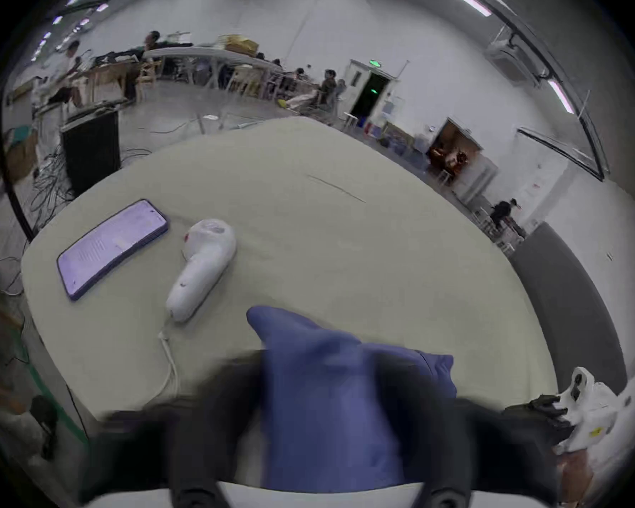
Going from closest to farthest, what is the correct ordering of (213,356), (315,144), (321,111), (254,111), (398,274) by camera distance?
(213,356) < (398,274) < (315,144) < (254,111) < (321,111)

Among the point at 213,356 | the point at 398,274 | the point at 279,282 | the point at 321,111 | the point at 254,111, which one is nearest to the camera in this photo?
the point at 213,356

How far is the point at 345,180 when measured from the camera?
1.798 feet

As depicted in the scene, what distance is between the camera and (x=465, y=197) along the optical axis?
17.144 feet

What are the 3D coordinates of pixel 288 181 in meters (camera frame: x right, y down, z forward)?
(-0.062, -0.154, 0.413)

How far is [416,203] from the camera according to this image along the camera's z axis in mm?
731

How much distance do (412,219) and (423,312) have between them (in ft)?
1.15

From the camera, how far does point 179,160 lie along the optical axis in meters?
0.32

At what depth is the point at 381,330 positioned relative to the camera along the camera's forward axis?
0.839 feet

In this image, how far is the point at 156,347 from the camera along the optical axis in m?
0.14

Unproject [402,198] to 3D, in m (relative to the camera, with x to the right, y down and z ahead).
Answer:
(0.307, -0.202, 0.679)

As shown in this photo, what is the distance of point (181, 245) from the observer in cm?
21.6

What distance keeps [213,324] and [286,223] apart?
193mm

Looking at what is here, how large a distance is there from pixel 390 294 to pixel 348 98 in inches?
280.31

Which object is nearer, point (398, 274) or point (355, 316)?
point (355, 316)

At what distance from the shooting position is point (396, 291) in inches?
12.65

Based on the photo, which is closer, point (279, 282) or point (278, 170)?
point (279, 282)

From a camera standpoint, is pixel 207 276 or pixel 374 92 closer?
pixel 207 276

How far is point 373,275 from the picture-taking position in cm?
32.5

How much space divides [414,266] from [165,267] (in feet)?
1.42

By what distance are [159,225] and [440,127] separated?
7.40 m

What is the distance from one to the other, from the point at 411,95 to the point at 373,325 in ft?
23.49

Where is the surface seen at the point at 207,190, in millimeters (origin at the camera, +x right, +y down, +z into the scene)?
(-184, -108, 299)
